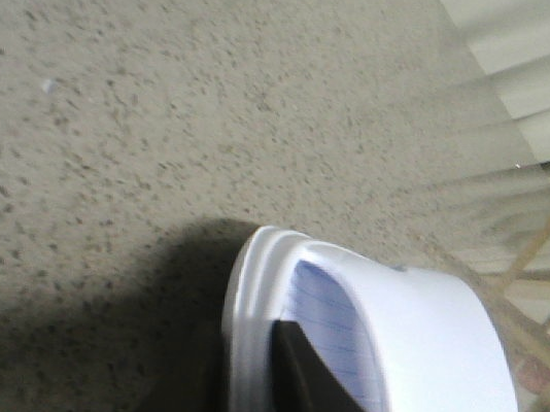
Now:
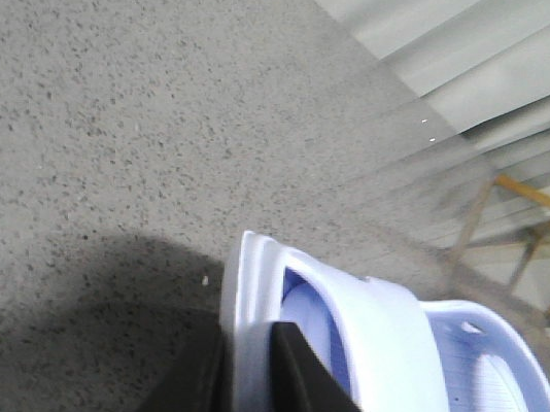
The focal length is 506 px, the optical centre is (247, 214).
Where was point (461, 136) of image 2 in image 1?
[541, 166]
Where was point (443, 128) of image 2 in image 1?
[525, 155]
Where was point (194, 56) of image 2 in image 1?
[343, 45]
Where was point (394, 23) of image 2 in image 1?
[512, 41]
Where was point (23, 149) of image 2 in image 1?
[211, 117]
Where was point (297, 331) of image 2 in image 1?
on the gripper
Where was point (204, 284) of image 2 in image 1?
hidden
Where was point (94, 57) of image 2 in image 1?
[270, 33]
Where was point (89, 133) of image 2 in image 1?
[259, 109]
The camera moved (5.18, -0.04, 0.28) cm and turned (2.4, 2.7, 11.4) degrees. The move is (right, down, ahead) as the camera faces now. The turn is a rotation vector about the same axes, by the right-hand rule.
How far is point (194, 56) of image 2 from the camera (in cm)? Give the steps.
Same point in image 1: (343, 45)
Lens distortion: small
With the camera's turn undone = (343, 45) rotated by (-2.4, -2.7, -11.4) degrees = (285, 56)
Disparity in x = 285 − 194 = 91 px
Pixels from centre = 285 − 247 = 38 px
Depth = (focal length × move right − pixels from centre × move ahead) ÷ disparity = (506 × 5.18 − 38 × 0.28) ÷ 91 = (2621.08 − 10.64) ÷ 91 = 2610.44 ÷ 91 = 28.7 cm
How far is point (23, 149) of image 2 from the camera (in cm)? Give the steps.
Same point in image 1: (211, 117)
Lens distortion: small
With the camera's turn undone = (211, 117) rotated by (-2.4, -2.7, -11.4) degrees = (171, 150)
Disparity in x = 171 − 23 = 148 px
Pixels from centre = 171 − 247 = -76 px
Depth = (focal length × move right − pixels from centre × move ahead) ÷ disparity = (506 × 5.18 − (-76) × 0.28) ÷ 148 = (2621.08 − (-21.28)) ÷ 148 = 2642.36 ÷ 148 = 17.9 cm
